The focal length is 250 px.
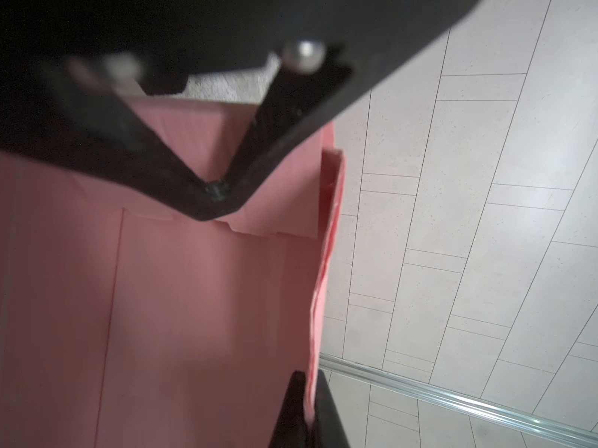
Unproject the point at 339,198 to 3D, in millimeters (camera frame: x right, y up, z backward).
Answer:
(13, 7, -82)

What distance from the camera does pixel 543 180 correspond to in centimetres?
48.1

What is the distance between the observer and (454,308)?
61.7cm

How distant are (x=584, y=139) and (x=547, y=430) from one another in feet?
2.253

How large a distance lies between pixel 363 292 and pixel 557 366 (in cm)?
48.5

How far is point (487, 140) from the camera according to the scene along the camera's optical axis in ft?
1.608

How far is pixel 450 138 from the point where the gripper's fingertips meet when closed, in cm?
55.6

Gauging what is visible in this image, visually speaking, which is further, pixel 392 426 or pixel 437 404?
pixel 437 404

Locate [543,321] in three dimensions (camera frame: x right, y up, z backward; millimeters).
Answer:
(565, -210, -561)

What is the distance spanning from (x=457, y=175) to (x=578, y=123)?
186 millimetres

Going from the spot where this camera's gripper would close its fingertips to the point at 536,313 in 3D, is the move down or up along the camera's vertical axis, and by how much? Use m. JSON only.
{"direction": "down", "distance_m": 0.136}

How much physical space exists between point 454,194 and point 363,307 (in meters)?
0.359

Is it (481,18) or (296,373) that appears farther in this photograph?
(481,18)

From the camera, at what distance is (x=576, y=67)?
42.2 centimetres

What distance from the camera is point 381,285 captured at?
659 mm

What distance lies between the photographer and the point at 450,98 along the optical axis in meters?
0.487

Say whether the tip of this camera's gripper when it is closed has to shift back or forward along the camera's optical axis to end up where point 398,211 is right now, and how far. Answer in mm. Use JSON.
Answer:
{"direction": "forward", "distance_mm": 494}

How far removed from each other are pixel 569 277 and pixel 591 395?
32.6 centimetres

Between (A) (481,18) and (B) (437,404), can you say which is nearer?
(A) (481,18)

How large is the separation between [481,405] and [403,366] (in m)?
0.224

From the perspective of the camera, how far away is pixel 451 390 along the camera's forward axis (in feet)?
2.288

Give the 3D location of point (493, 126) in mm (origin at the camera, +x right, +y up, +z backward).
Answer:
(363, 169, -480)

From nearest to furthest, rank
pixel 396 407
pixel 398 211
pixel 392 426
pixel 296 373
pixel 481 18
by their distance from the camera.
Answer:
pixel 296 373, pixel 481 18, pixel 398 211, pixel 392 426, pixel 396 407

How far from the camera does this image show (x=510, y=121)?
0.470m

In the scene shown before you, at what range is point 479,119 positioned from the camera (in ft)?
1.585

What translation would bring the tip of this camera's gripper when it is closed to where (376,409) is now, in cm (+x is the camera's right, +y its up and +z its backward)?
(21.9, -43.3, -58.3)

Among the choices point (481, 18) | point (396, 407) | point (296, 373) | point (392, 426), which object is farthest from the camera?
point (396, 407)
